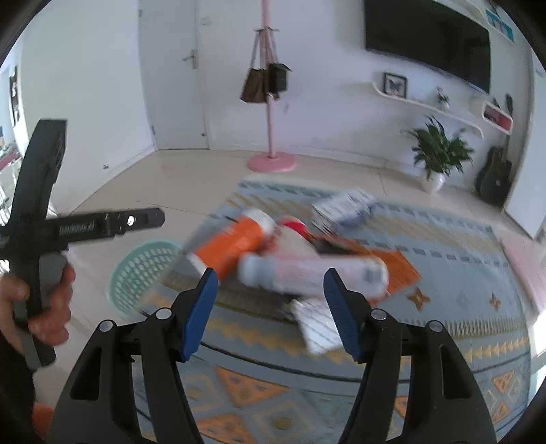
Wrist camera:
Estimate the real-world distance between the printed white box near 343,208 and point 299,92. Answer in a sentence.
The vector from the printed white box near 343,208 to point 299,92 has a length of 137.9 cm.
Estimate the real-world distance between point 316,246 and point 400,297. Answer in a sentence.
The vector from point 316,246 to point 400,297 has a length of 15.2 cm.
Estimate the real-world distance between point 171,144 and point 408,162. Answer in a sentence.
The vector from point 171,144 to point 408,162 has a length of 230.8 cm.
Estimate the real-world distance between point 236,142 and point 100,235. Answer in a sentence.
The vector from point 236,142 to point 100,235 has a length of 183.4 cm.
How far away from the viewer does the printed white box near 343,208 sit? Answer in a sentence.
From the viewpoint of this photo, the printed white box near 343,208 is 35.6 cm away.
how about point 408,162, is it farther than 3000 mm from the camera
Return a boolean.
false
